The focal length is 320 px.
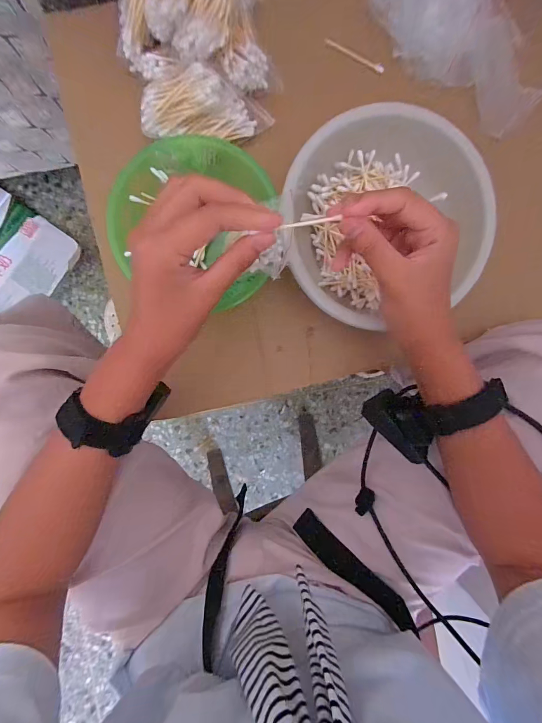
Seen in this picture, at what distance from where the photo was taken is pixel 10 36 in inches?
16.38

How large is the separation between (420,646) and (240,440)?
576mm

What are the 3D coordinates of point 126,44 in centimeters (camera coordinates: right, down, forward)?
(-13.6, -29.7, 29.9)

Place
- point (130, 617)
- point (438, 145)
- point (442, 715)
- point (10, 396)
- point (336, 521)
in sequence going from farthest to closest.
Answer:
point (336, 521) → point (130, 617) → point (438, 145) → point (10, 396) → point (442, 715)

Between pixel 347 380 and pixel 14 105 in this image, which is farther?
pixel 347 380

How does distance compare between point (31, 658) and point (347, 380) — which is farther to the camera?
point (347, 380)

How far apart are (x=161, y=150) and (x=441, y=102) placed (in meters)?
0.304

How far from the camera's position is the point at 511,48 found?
1.122ft

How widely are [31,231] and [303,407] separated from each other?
30.29 inches

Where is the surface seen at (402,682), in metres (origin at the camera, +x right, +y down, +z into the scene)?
(0.093, 0.226, 0.225)

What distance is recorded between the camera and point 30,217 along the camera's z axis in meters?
0.753

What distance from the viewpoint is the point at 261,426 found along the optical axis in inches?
31.61

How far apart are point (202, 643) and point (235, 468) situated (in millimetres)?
482

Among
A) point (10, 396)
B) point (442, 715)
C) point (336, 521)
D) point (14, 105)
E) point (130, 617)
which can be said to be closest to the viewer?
point (442, 715)

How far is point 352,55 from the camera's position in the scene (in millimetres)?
341

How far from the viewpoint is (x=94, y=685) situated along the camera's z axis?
0.305 meters

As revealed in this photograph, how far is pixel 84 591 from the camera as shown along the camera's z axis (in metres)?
0.311

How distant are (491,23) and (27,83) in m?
0.620

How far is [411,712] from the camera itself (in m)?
0.203

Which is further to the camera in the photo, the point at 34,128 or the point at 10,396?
the point at 34,128

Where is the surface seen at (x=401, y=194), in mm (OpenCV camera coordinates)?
(83, -106, 203)

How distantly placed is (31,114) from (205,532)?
2.337 feet

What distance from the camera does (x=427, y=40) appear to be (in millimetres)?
338
